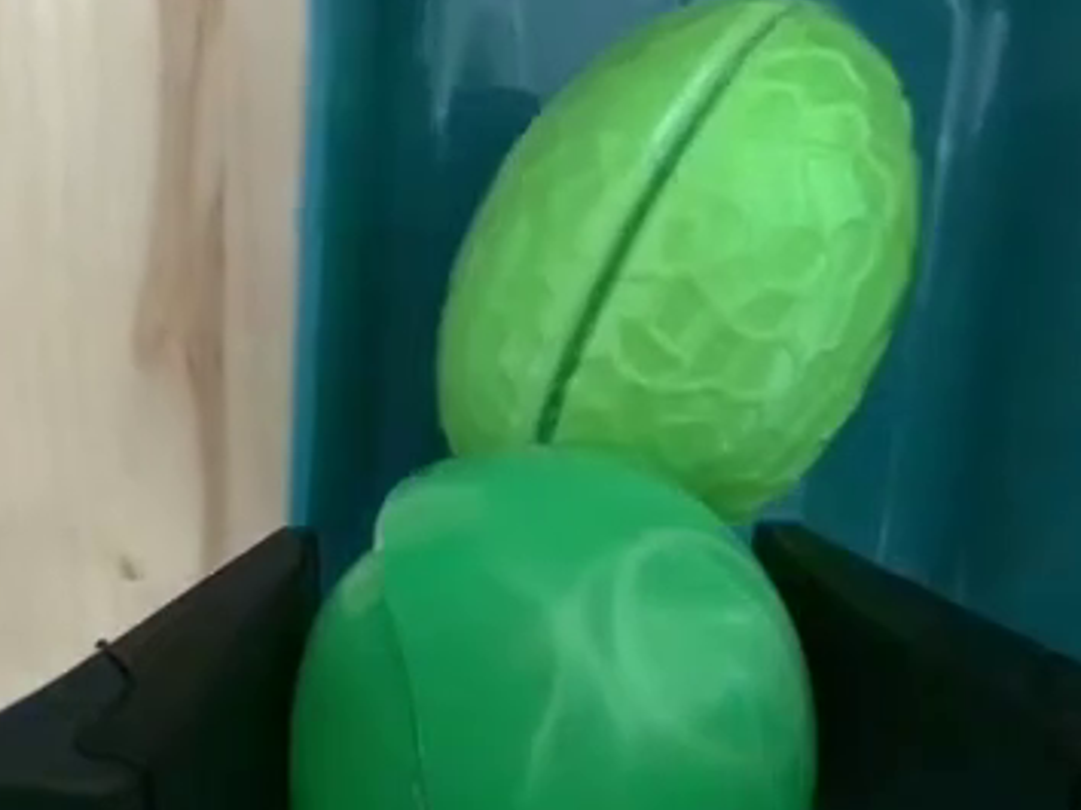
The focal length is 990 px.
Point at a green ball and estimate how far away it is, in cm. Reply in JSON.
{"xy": [551, 716], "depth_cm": 7.2}
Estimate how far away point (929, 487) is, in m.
0.147
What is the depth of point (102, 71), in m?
0.140
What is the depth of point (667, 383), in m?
0.103
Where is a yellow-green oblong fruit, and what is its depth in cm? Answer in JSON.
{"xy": [688, 252], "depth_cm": 9.9}
